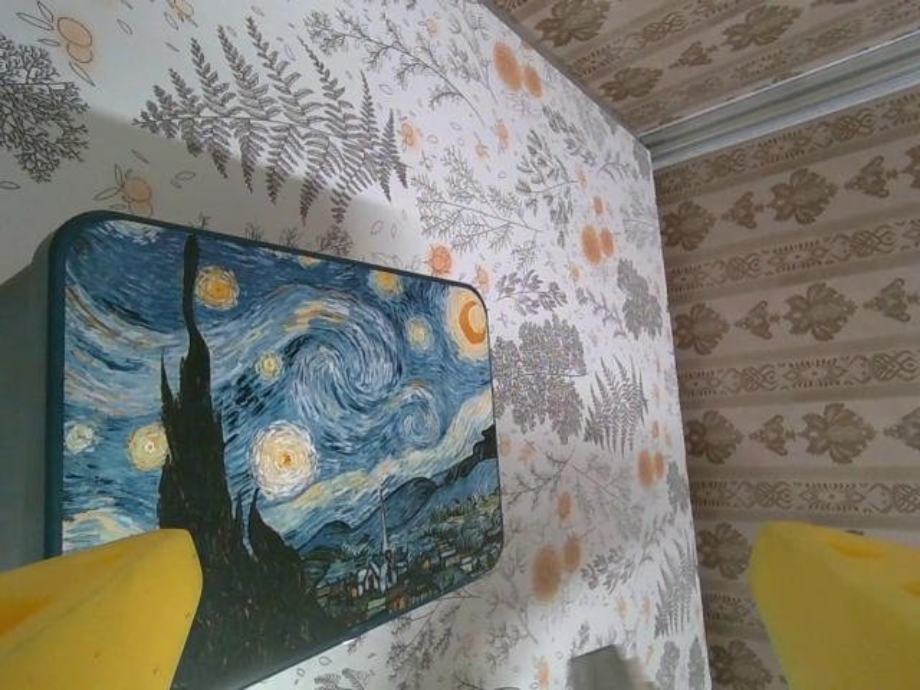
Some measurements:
the Starry Night box at pixel (x=279, y=403) lateral displacement: 5.9cm left
depth of the Starry Night box at pixel (x=279, y=403): 17.2cm
